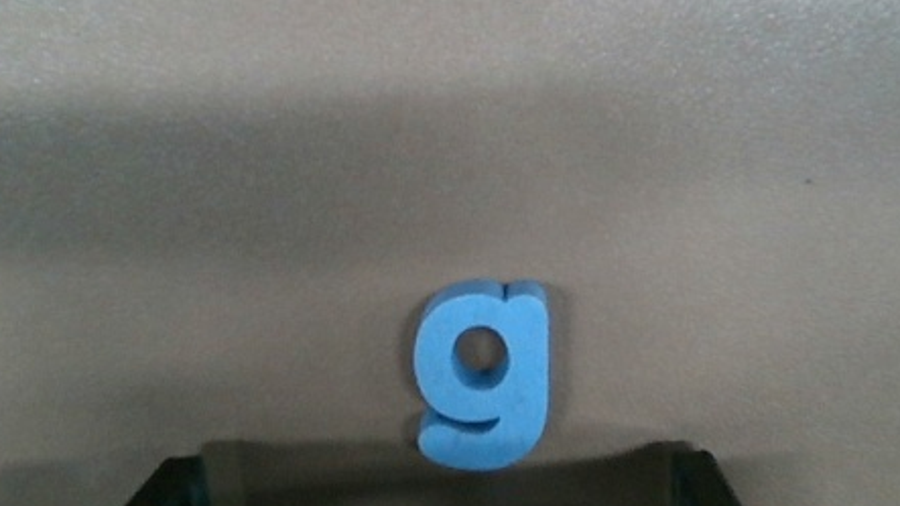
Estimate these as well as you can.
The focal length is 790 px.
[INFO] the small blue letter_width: 0.9 in.
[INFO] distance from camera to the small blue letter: 5.6 in.
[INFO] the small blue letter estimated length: 1.3 in.
